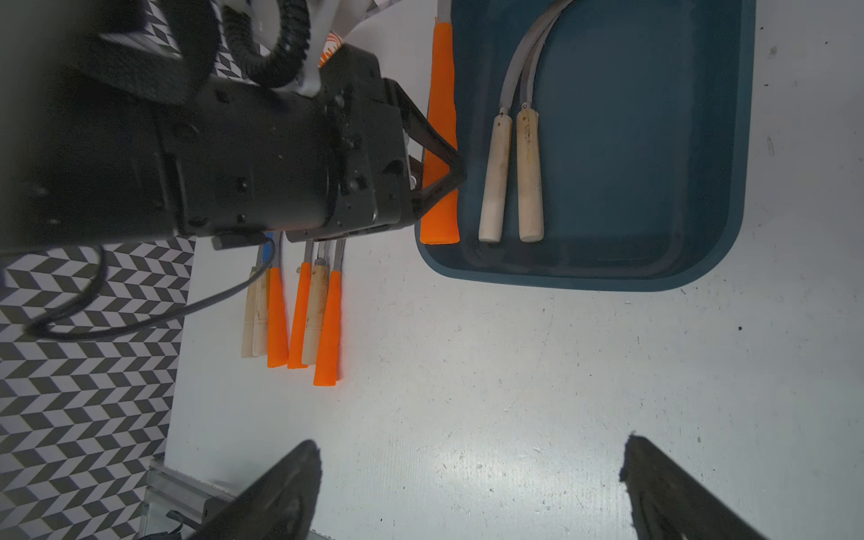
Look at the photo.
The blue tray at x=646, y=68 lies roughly 13.5 in from the fingertips.
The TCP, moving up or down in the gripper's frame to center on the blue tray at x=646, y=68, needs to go 4.8 in up.
